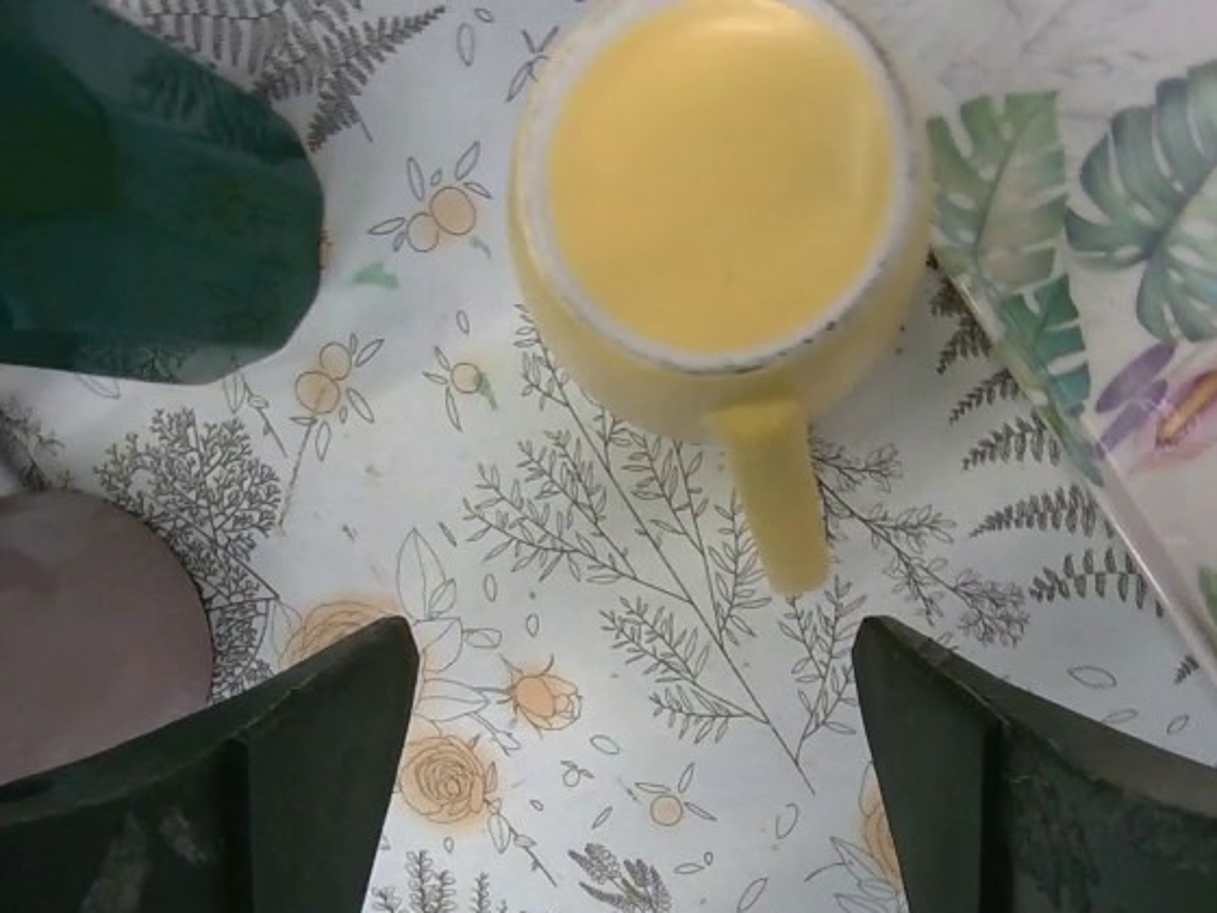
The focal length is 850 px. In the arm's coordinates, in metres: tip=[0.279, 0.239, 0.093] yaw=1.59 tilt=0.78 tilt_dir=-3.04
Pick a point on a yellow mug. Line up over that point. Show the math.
Yellow mug: pixel (626, 85)
Where the gripper would land: (656, 572)
Offset right in the picture ≈ 0.003 m
Offset up in the picture ≈ 0.083 m
Picture right, in the arm's axes = (cos(yaw), sin(yaw)) = (cos(1.59), sin(1.59)) = (-0.019, 1.000)
Picture up, in the arm's axes = (-sin(yaw), cos(yaw)) = (-1.000, -0.019)
Move = offset right × picture right + offset up × picture up = 0.003 × (-0.019, 1.000) + 0.083 × (-1.000, -0.019) = (-0.083, 0.001) m
Target = tip + move = (0.279, 0.239) + (-0.083, 0.001) = (0.196, 0.240) m
Distance to move = √((-0.083)² + 0.001²) = 0.083 m
Lined up already (within 0.02 m)? 0.083 ≥ 0.02, so no
